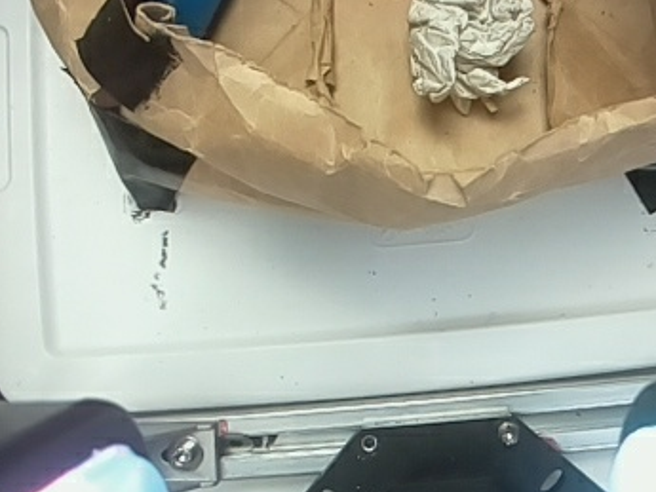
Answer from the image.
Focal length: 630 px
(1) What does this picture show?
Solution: It shows an open brown paper bag with a crumpled piece of pale paper inside, sitting on a white surface.
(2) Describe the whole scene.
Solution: An open brown paper bag, with black tape on it, sits on a white plastic surface and holds a crumpled pale wad and part of something blue. Some dark marks are on the white surface near the bag. Along the bottom are a metal rail, a black plate with screws, and the blurry tips of a gripper.
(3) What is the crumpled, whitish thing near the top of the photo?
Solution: It looks like a scrunched-up piece of paper.
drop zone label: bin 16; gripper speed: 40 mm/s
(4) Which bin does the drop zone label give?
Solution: Bin 16
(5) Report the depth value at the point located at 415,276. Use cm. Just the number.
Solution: 28.6
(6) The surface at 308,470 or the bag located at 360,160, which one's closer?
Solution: bag located at 360,160
